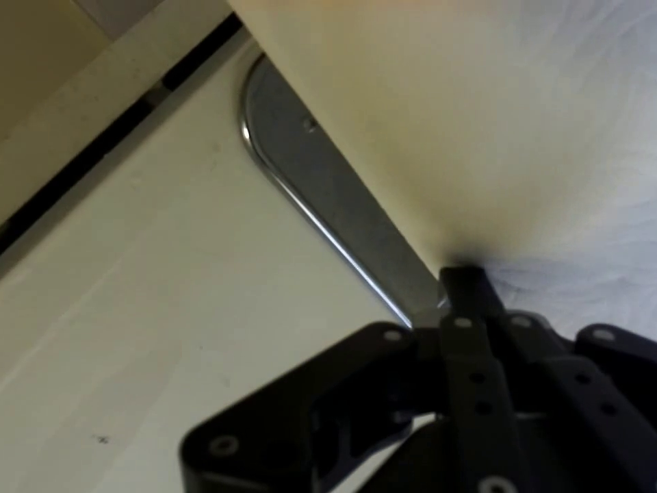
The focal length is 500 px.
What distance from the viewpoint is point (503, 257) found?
157mm

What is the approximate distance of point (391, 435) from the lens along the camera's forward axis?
0.12 metres

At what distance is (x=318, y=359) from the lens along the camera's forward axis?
111 millimetres

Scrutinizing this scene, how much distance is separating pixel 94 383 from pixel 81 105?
11.0cm

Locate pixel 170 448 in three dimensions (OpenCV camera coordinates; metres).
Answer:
(-0.060, 0.077, 0.197)

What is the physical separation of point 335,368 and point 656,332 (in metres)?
0.12

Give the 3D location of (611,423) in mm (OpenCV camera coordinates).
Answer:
(48, 30, 81)

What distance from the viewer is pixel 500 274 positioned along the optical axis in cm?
16.2

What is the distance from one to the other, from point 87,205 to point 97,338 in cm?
4.5

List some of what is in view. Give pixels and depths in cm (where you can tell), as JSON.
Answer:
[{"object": "metal holder plate", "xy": [338, 198], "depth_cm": 22.4}, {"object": "white paper", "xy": [611, 136]}]

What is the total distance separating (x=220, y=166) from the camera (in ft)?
0.64

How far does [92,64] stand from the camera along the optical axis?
8.32 inches

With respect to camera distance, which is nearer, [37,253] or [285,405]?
[285,405]

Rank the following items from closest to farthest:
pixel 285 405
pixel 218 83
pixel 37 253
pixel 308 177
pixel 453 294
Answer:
1. pixel 285 405
2. pixel 453 294
3. pixel 37 253
4. pixel 218 83
5. pixel 308 177

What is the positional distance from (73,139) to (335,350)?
0.513ft

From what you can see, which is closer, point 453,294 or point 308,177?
point 453,294

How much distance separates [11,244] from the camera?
0.20 meters

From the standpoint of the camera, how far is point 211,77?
0.19 m
